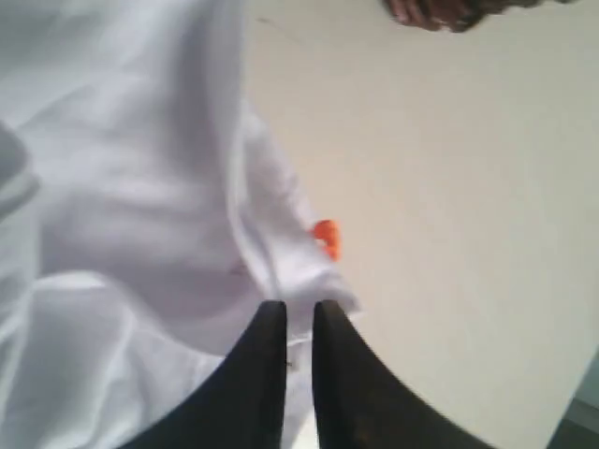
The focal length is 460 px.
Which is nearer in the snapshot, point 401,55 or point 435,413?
point 435,413

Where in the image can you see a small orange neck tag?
[327,238]

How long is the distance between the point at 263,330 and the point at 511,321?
0.321 metres

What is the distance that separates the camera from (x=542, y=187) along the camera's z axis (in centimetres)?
35.9

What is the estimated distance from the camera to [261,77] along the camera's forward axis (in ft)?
0.651

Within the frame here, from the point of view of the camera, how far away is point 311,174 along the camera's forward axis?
22.2 cm

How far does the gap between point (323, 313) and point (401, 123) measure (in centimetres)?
17.2

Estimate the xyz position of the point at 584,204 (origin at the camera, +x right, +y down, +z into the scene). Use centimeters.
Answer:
(25.1, -0.2, 40.8)

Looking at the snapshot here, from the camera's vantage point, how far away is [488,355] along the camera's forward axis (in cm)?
34.6

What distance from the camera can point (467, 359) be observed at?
330mm

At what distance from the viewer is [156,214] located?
18.1 cm

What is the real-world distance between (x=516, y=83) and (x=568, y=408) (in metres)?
0.334

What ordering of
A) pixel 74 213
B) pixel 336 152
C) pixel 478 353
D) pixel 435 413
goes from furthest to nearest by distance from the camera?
pixel 478 353 → pixel 336 152 → pixel 74 213 → pixel 435 413

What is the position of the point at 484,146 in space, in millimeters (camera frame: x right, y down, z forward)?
(122, -39, 304)

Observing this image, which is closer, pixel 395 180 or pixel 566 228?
pixel 395 180

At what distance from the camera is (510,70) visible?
0.309m

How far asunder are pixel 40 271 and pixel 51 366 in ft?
0.116

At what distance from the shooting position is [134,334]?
0.603 ft
